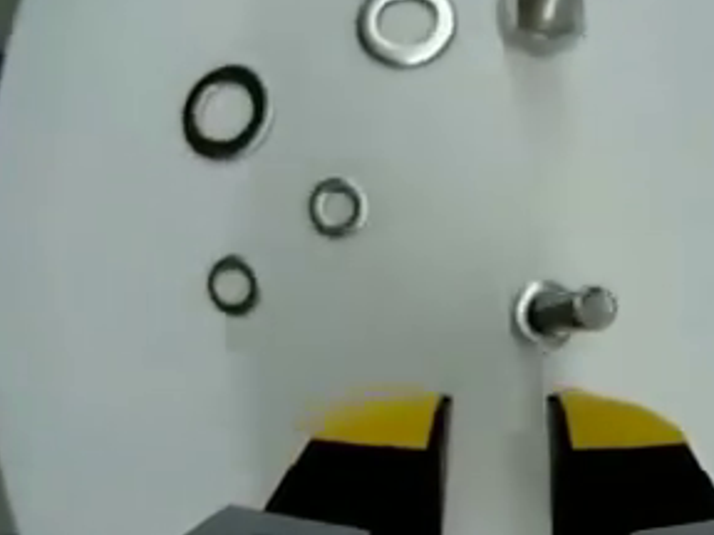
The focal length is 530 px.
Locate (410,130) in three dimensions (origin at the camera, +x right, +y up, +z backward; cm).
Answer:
(1.7, 4.6, -17.0)

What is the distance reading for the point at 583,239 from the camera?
157 millimetres

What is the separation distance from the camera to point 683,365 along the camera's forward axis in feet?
0.484

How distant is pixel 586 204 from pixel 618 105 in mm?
39

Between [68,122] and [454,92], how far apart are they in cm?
16.1

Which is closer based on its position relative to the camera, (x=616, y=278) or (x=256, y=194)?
(x=616, y=278)

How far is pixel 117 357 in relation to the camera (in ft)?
0.589

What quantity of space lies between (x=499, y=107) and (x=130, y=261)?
0.143 meters

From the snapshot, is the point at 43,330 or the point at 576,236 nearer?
the point at 576,236

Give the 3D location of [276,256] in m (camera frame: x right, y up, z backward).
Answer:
(-0.027, 0.003, -0.173)

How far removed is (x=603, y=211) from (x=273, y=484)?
0.468 feet

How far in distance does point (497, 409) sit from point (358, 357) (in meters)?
0.046

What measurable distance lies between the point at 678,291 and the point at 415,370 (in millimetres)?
90

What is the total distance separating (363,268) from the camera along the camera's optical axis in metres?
0.168

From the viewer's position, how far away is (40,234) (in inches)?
7.52

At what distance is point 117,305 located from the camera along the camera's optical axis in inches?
7.14

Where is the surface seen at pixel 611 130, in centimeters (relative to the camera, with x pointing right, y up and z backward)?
(8.6, 4.6, -15.9)

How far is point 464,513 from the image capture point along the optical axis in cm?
15.5

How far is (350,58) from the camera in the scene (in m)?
0.176

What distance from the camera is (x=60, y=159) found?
0.193m
